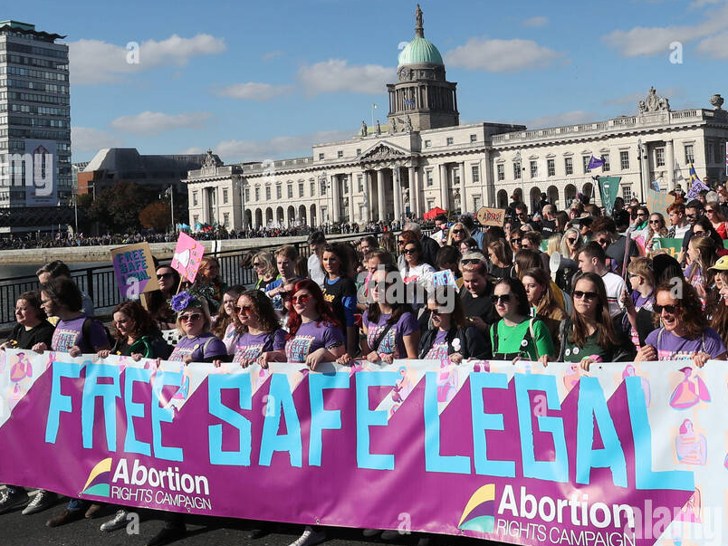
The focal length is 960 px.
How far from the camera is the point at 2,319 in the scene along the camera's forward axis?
22.6 m

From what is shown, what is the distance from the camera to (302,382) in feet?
20.9

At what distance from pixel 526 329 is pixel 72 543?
3539 mm

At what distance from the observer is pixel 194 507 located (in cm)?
662

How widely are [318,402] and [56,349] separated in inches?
100

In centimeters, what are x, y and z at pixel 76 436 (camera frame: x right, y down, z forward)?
(-217, 124, 727)

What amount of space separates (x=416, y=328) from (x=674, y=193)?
36.9ft

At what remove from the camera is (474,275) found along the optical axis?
23.5 feet

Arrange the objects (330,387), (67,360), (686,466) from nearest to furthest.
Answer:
(686,466)
(330,387)
(67,360)

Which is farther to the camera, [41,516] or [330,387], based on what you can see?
[41,516]

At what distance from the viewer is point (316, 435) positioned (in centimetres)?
626

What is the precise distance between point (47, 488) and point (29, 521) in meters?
0.28

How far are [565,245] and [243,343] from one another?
21.0 feet

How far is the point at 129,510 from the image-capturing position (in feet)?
23.8

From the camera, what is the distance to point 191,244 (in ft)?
33.2

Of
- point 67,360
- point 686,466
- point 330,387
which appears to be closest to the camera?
point 686,466

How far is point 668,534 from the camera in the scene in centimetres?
501

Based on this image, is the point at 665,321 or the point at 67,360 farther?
the point at 67,360

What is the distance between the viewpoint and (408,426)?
5.95m

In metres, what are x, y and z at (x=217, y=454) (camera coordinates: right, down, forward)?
(-1.01, 1.25, 6.60)

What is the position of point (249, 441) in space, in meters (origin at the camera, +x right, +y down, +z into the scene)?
(-0.78, 1.15, 6.50)

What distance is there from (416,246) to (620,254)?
3.81 meters
